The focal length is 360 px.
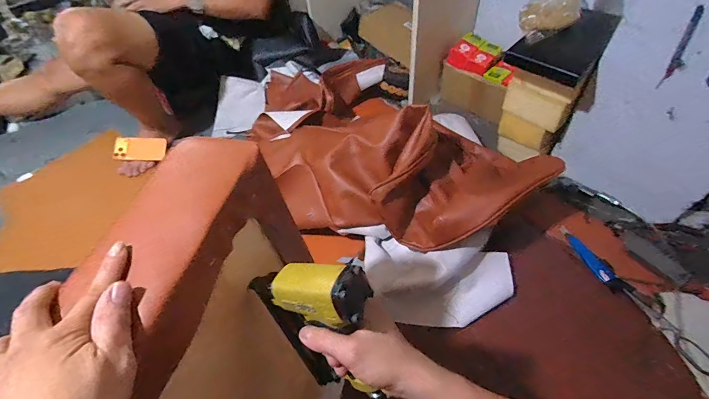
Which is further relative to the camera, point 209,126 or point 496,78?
point 209,126

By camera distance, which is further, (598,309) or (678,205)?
(678,205)

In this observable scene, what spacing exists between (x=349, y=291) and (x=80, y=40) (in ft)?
2.944

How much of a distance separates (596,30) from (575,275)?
1.935 feet

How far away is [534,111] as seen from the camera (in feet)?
2.929

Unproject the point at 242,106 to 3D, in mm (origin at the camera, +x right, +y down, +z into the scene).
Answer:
(-396, -330, 1278)

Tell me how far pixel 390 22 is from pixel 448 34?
24.6cm

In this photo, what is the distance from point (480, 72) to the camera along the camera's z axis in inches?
42.41

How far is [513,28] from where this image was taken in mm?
1033

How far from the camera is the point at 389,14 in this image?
124.3cm

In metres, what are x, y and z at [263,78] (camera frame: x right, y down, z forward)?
(-0.326, -0.434, 1.289)

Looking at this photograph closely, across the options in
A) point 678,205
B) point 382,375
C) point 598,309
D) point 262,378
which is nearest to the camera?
point 382,375

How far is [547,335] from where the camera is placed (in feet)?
2.585

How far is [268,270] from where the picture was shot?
1.466 feet

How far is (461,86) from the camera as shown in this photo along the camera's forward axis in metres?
1.123

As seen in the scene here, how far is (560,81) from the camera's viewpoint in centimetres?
76.7

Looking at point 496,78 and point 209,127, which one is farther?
point 209,127

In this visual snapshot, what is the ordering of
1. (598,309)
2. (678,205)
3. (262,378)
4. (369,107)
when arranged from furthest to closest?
(369,107), (678,205), (598,309), (262,378)

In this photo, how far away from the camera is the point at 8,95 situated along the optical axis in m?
1.201

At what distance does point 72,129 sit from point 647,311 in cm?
175.3

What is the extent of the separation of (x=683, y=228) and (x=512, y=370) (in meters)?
0.561

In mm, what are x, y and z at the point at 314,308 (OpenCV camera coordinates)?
(-38, 103, 341)

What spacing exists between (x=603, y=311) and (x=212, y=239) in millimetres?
826
